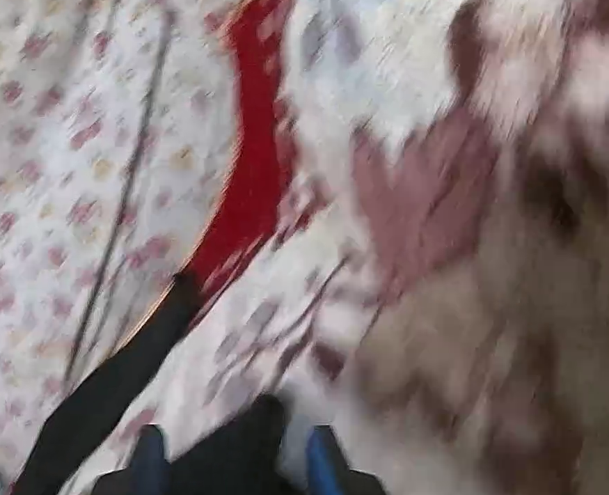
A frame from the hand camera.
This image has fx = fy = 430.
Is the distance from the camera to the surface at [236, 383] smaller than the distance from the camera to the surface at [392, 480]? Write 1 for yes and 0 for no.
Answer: 0
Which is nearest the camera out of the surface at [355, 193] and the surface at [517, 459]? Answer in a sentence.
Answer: It looks like the surface at [517, 459] is nearer.
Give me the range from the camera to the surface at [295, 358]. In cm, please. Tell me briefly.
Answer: Maybe 22.8 centimetres.
